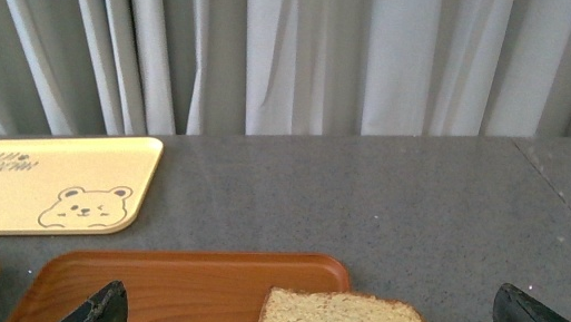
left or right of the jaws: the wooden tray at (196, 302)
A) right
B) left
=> B
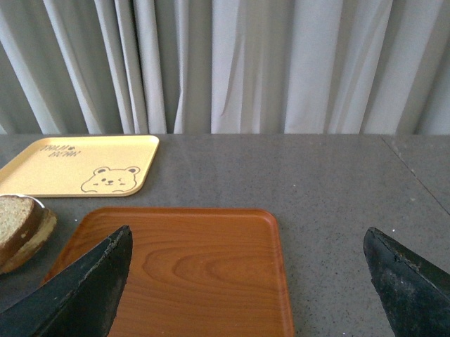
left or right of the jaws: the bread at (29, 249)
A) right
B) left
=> B
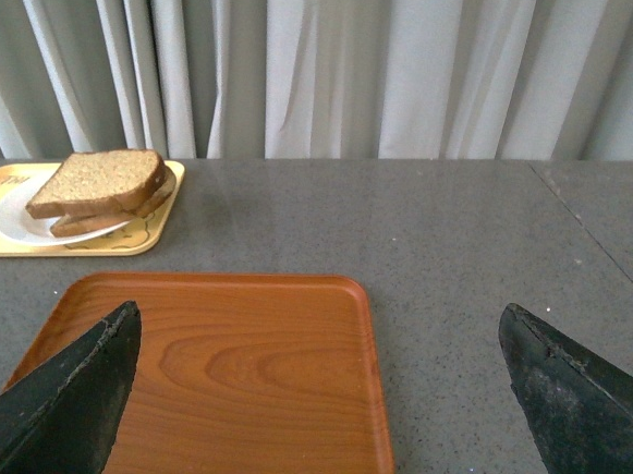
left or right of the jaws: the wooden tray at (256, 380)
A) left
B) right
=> A
